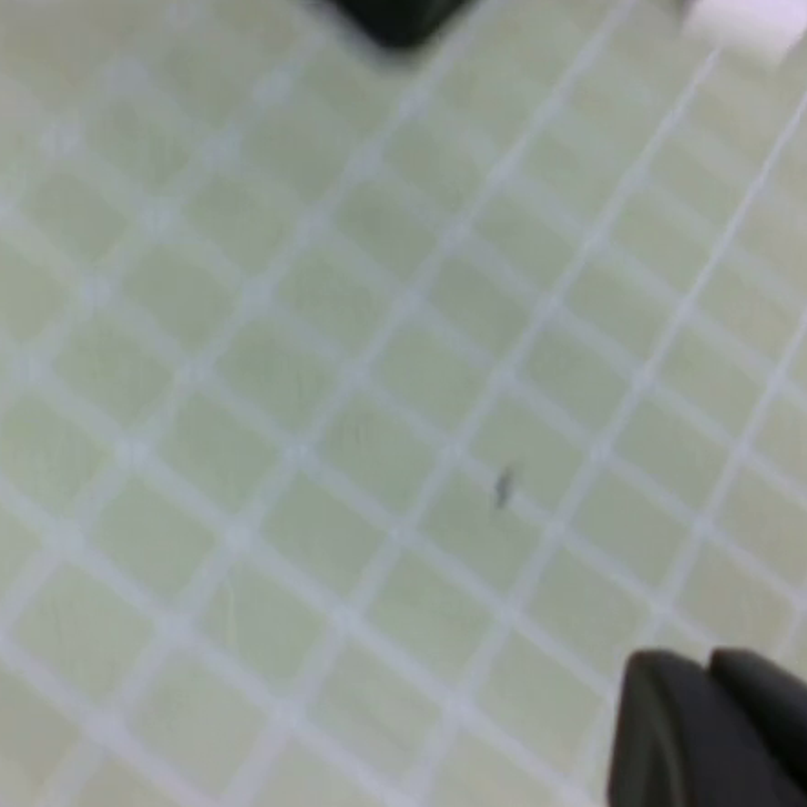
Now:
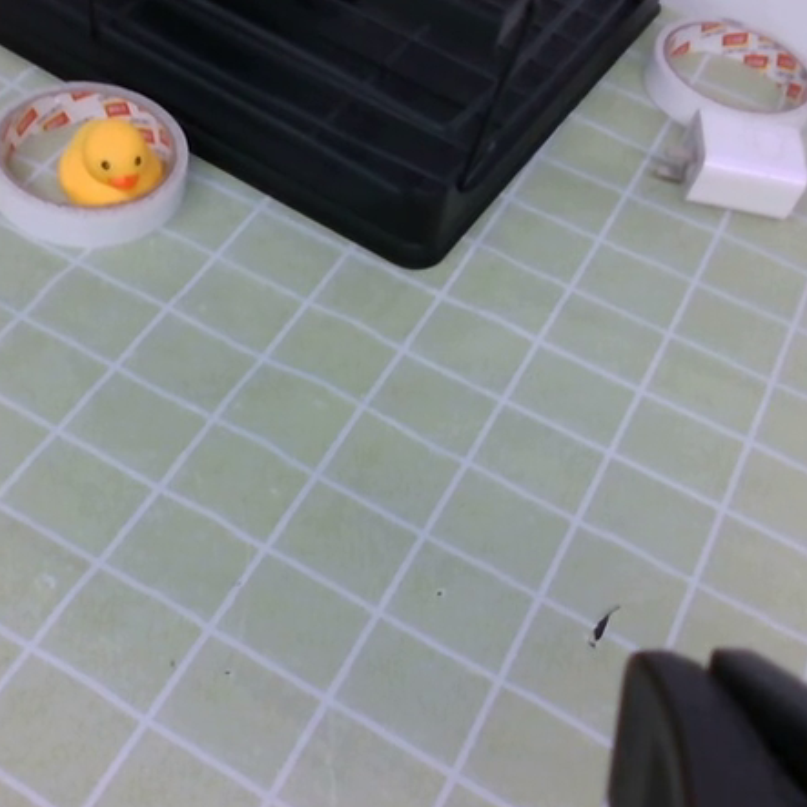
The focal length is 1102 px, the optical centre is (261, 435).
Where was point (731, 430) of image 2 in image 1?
[670, 290]
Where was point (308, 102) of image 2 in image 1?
out of view
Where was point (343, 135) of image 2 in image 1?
out of view
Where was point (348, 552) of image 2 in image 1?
[274, 383]
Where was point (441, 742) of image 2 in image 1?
[337, 582]
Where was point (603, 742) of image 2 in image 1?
[487, 594]
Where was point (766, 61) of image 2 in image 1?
out of view
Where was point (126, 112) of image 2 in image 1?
out of view
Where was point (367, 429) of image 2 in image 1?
[310, 249]
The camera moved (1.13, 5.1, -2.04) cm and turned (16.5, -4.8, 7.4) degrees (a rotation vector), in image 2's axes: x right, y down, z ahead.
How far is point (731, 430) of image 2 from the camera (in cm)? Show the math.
Same point in image 1: (670, 290)
Lens distortion: small
With the camera's turn undone = (670, 290) rotated by (-16.5, 4.8, -7.4) degrees = (775, 550)
Shift in y = 550 - 430 = 120 px
Pixels from centre = 550 - 435 = 115 px
Depth = (focal length * move down - pixels from centre * move ahead) / shift = (1102 * 5.1 - 115 * (-2.04)) / 120 = (5620.2 - (-234.6)) / 120 = 5854.8 / 120 = 48.8 cm
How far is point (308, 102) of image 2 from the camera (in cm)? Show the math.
Same point in image 1: out of view, so can't triangulate
Estimated depth ~ 52.7 cm
